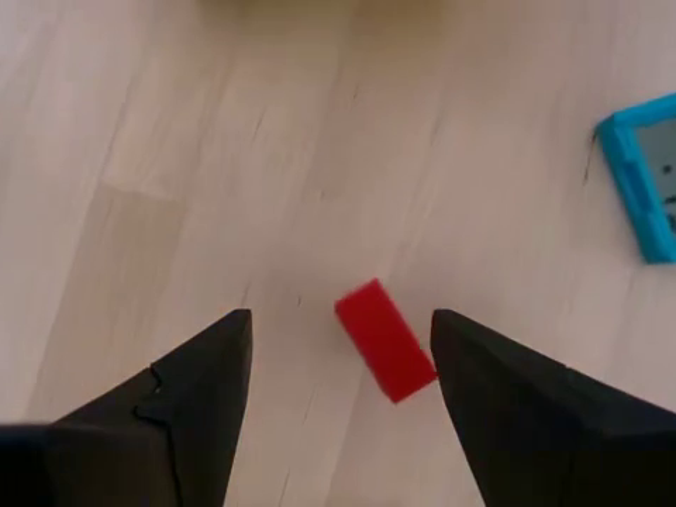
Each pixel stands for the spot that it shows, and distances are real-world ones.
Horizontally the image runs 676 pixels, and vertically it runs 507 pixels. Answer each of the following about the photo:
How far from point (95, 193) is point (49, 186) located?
0.074ft

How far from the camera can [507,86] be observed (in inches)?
7.72

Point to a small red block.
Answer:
[385,340]

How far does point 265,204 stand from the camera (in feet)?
0.640

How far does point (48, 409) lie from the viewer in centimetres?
19.1

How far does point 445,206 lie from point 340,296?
57 mm

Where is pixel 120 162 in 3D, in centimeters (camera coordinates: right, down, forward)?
(-9.8, -4.1, 19.8)

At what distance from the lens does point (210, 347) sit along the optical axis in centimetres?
8.1

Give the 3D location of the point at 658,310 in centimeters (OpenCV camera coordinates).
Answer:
(12.5, 2.2, 18.7)

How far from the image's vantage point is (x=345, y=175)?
195 mm

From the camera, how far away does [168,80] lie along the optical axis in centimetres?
20.1

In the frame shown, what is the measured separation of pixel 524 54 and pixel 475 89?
25 millimetres

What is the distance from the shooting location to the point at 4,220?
198mm

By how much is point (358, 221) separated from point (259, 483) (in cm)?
11.5

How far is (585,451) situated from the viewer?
6.0cm
